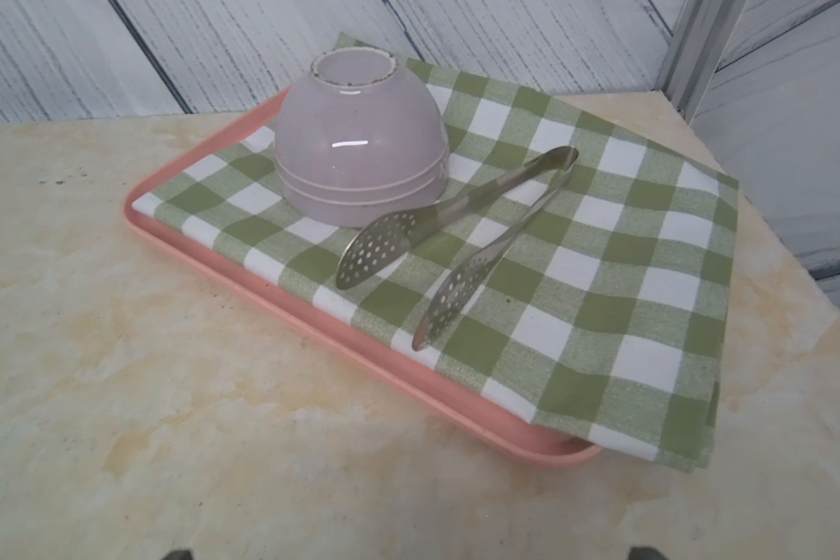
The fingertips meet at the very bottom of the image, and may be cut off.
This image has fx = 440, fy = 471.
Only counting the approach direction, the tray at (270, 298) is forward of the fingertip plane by 0.141 m.
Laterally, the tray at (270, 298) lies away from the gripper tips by 0.077 m left.
